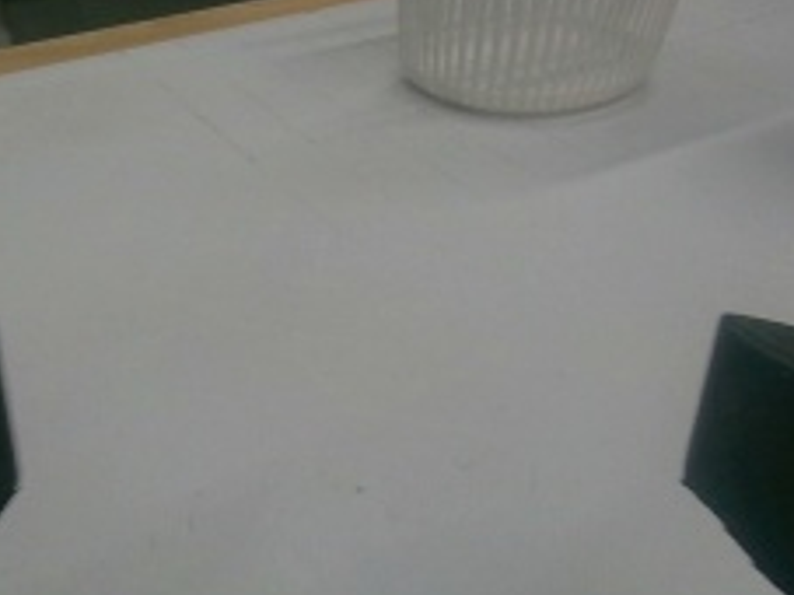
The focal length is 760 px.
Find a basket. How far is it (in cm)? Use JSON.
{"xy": [540, 36], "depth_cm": 31.3}
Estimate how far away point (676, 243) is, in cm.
26.5
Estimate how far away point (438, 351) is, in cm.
22.3
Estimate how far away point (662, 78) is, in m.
0.372
